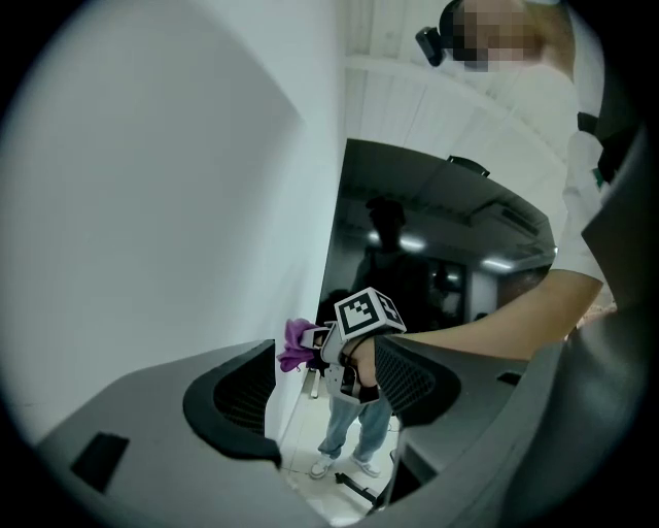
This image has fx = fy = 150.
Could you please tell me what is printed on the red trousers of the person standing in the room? The trousers aren't red; they are light blue.
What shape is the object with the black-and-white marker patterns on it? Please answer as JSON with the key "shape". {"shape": "cube"}
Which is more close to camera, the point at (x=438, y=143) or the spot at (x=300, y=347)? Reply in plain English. The spot at (x=300, y=347), I think.
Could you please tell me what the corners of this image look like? Dark, with heavy vignetting
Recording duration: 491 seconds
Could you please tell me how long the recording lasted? 491 seconds
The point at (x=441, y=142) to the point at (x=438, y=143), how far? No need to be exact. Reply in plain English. Around 4 cm, point to point.
